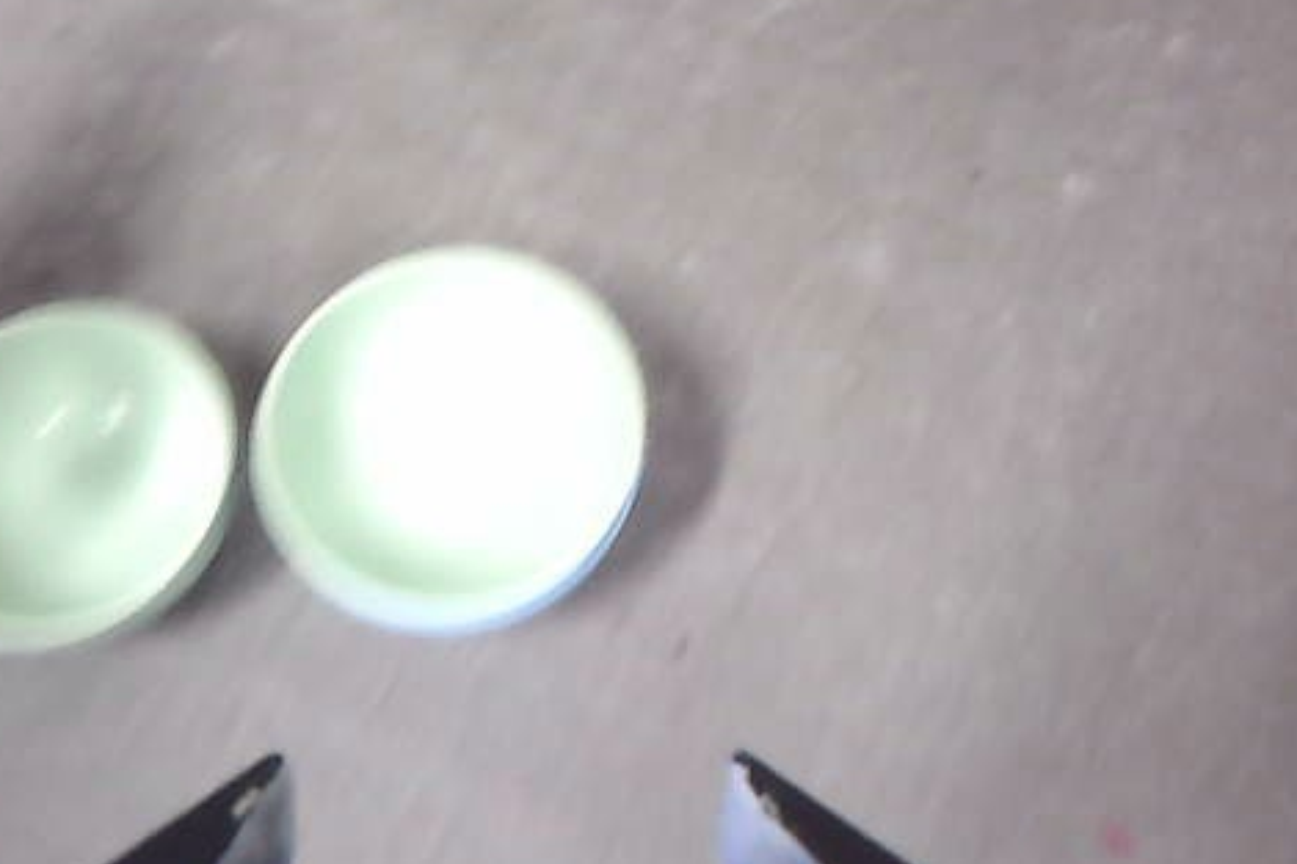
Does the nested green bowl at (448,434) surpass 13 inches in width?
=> No
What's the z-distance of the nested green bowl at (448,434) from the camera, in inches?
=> 19.7 inches
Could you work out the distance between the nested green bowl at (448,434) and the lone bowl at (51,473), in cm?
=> 16.7 centimetres
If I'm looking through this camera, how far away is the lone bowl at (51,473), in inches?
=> 20.4 inches
